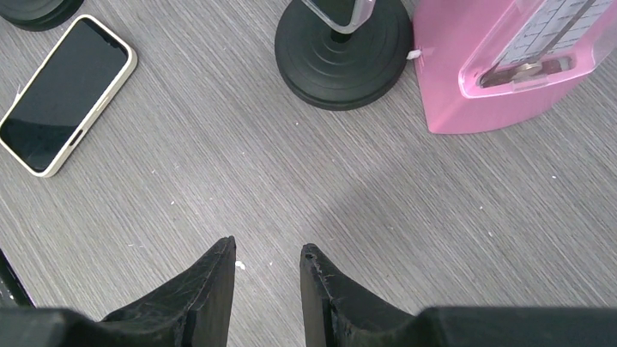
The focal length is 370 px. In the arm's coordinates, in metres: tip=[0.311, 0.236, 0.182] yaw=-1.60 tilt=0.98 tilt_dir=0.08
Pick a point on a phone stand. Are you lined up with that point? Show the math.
Phone stand: pixel (340, 69)
Spot straight below the gripper: (299, 244)
Gap right in the picture ≈ 0.034 m
Gap up in the picture ≈ 0.142 m
Picture right, in the arm's axes = (cos(yaw), sin(yaw)) = (cos(-1.60), sin(-1.60)) = (-0.029, -1.000)
Picture up, in the arm's axes = (-sin(yaw), cos(yaw)) = (1.000, -0.029)
Move = gap right · picture right + gap up · picture up = 0.034 · (-0.029, -1.000) + 0.142 · (1.000, -0.029) = (0.141, -0.038) m
New position = tip + move = (0.311, 0.236) + (0.141, -0.038) = (0.452, 0.198) m
Length of the move = √(0.141² + (-0.038)²) = 0.146 m
Lined up (within 0.02 m)? 0.146 ≥ 0.02, so no
